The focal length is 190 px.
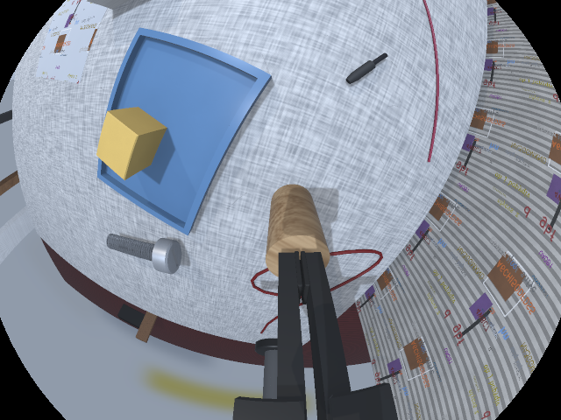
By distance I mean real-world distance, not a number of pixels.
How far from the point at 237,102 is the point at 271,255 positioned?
10.8cm

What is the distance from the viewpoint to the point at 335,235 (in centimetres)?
18.1

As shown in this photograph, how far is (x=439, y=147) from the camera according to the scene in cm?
13.0

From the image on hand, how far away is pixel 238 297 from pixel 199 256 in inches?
3.35

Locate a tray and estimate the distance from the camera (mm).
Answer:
[188,115], 121 mm

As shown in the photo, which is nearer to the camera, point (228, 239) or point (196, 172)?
point (196, 172)

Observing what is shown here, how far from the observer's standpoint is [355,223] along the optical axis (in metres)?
0.174

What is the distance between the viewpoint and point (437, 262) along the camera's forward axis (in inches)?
11.82

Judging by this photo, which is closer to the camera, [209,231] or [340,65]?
[340,65]

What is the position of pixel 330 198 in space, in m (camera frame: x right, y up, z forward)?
(0.044, 0.010, 0.160)

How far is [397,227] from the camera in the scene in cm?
17.7

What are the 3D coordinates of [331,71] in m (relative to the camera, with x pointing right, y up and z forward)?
(0.038, 0.102, 0.107)

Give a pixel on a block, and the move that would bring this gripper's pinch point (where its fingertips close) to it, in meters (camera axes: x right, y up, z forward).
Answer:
(129, 140), offset (-0.111, 0.074, -0.004)

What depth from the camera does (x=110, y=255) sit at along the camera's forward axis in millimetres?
210

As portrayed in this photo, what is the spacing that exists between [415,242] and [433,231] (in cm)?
6.0

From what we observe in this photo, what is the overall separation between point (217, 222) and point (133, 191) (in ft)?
0.328

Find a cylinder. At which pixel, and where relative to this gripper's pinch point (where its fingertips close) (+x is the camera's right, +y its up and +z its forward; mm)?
[294, 226], offset (-2, 18, 7)

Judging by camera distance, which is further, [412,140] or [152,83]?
[412,140]

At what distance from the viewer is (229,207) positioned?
165mm

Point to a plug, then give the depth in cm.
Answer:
(365, 69), 9.9 cm

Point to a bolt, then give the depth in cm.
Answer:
(145, 251), 16.3 cm

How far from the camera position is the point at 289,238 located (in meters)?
0.095
